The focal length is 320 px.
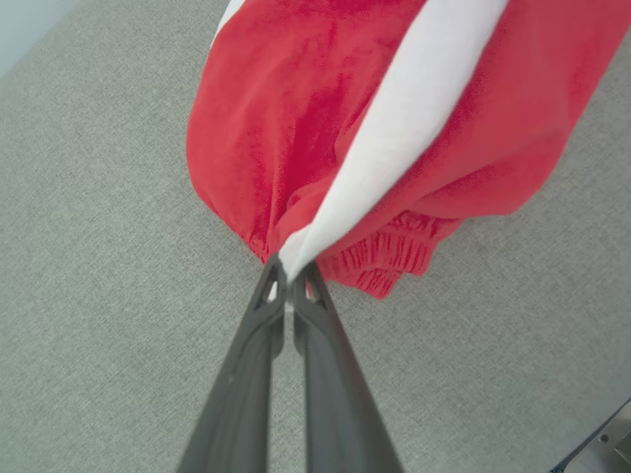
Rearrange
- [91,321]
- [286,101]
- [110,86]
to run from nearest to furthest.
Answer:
[286,101]
[91,321]
[110,86]

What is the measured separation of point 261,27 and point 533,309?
8.01 inches

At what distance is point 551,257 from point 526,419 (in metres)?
0.082

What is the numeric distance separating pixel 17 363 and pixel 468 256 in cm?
27.0

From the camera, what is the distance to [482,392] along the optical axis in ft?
0.548

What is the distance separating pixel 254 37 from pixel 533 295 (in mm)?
197

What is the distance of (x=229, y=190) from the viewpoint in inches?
5.84

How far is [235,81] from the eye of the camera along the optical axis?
0.160 meters

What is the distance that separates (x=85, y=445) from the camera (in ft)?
0.554

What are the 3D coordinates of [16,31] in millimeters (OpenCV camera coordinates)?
(-336, -232, 312)

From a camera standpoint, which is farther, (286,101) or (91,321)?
(91,321)

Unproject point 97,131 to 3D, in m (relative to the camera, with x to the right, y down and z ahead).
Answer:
(-0.142, -0.069, 0.195)

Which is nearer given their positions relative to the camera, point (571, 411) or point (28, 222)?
point (571, 411)

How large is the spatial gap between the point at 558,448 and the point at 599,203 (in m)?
0.126

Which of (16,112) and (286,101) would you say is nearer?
(286,101)

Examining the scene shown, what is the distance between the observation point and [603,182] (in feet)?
0.575

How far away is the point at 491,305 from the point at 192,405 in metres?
0.163

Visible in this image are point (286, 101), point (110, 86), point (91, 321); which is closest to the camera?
point (286, 101)

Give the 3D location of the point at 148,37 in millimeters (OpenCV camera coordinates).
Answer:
(-115, -138, 206)

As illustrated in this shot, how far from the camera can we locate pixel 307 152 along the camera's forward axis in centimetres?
15.2

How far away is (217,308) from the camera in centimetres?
17.1

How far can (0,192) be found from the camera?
0.648 feet

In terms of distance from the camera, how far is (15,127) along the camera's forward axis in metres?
0.209
